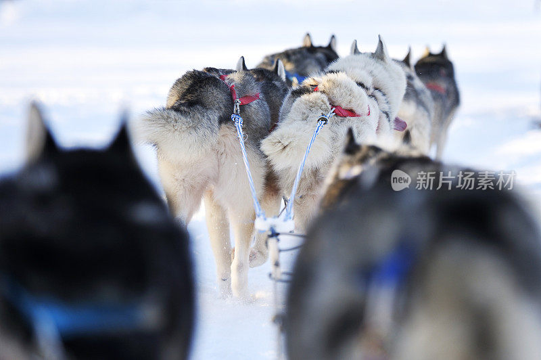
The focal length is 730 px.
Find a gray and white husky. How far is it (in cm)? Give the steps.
Location: (216, 162)
Opposite edges: (200, 71), (239, 296)
Size in the image = sqrt((239 - 200)^2 + (296 - 71)^2) = 228 px
Actual size ≈ 61.6 cm
Distance = focal length * actual size / size in the image = 730 * 61.6 / 228 = 197.2 cm
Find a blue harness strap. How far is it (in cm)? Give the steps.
Location: (301, 164)
Opposite edges: (284, 218), (333, 107)
Size in the image = sqrt((333 - 284)^2 + (218 - 107)^2) = 121 px
Actual size ≈ 29.3 cm
Distance = focal length * actual size / size in the image = 730 * 29.3 / 121 = 176.8 cm
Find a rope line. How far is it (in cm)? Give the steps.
Location: (246, 162)
Opposite edges: (235, 101), (260, 216)
Size in the image = sqrt((260 - 235)^2 + (216 - 101)^2) = 118 px
Actual size ≈ 29.1 cm
Distance = focal length * actual size / size in the image = 730 * 29.1 / 118 = 180.0 cm
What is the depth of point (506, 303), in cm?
98.0
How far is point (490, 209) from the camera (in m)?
0.99
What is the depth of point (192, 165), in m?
1.91
